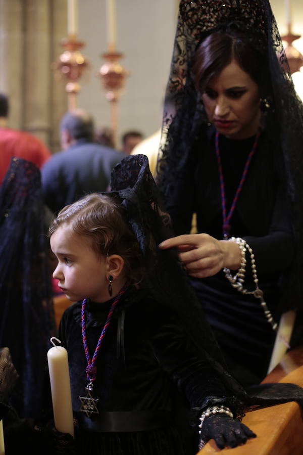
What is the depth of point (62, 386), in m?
1.47
